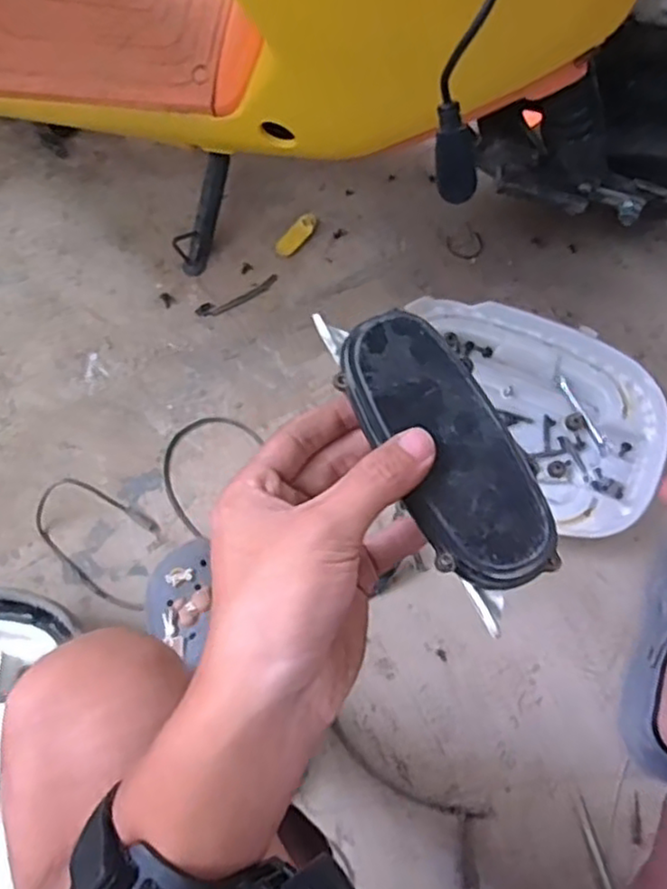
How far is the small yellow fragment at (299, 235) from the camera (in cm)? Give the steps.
Edge pixels: (315, 216), (279, 256)
Physical size ≈ 7.5 cm
Apparent size = √((315 - 279)² + (256 - 216)²) = 54 px
Focal length ≈ 690 px
Distance from the camera = focal length · physical size / apparent size = 690 · 7.5 / 54 = 95.8 cm
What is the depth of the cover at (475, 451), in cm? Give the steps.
Edge pixels: (372, 317), (522, 585)
Physical size ≈ 12.9 cm
Apparent size = √((522 - 372)² + (585 - 317)²) = 307 px
Distance from the camera = focal length · physical size / apparent size = 690 · 12.9 / 307 = 29.0 cm
